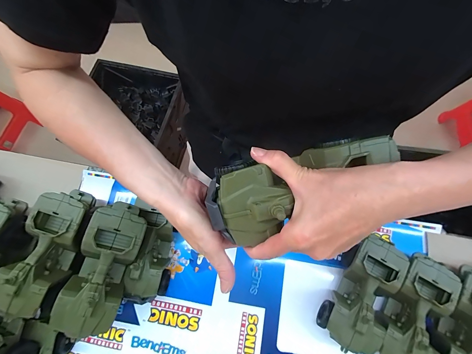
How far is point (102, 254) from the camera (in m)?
0.33
